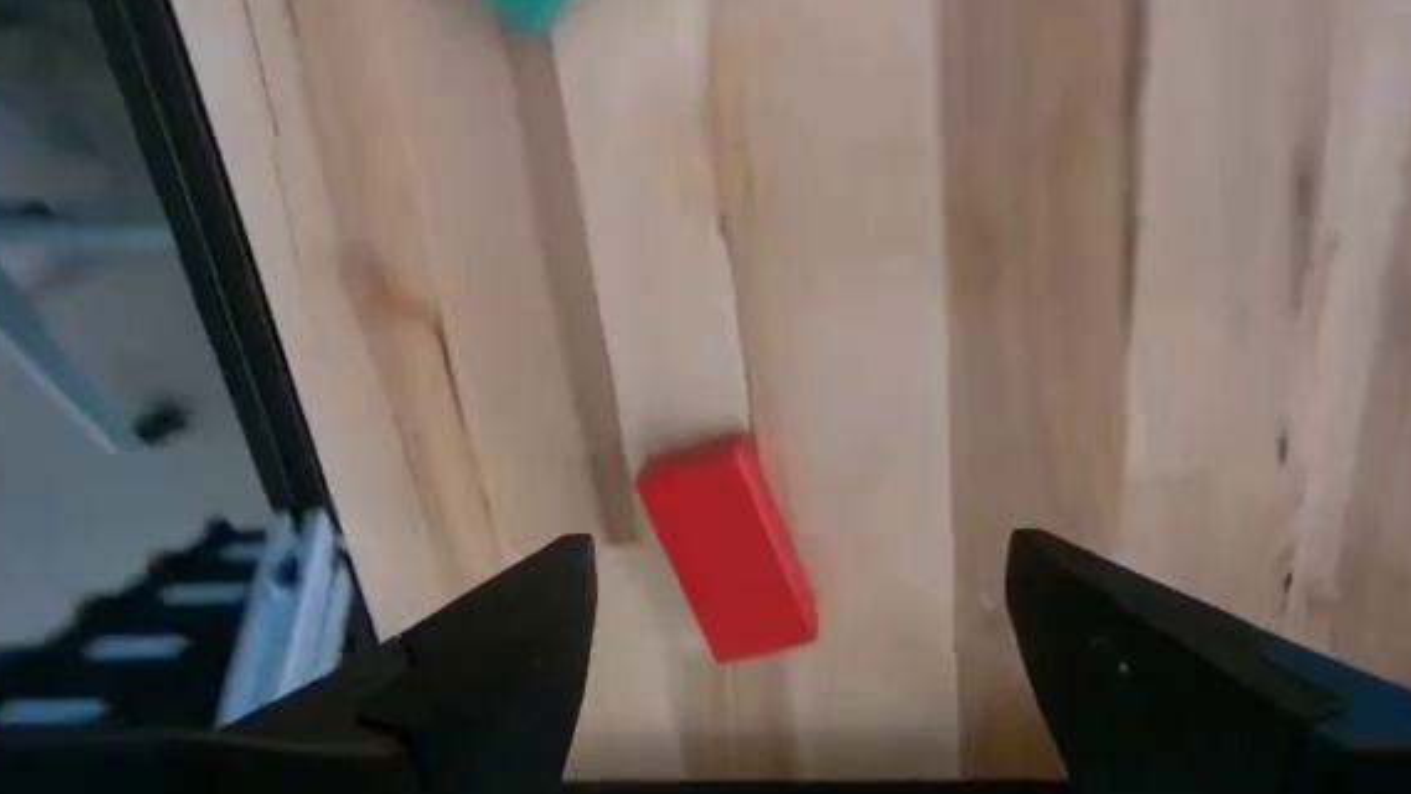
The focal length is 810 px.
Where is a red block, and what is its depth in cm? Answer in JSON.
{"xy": [725, 547], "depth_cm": 21.4}
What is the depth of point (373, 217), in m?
0.208
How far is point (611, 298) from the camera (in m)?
0.209
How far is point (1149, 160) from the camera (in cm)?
18.1
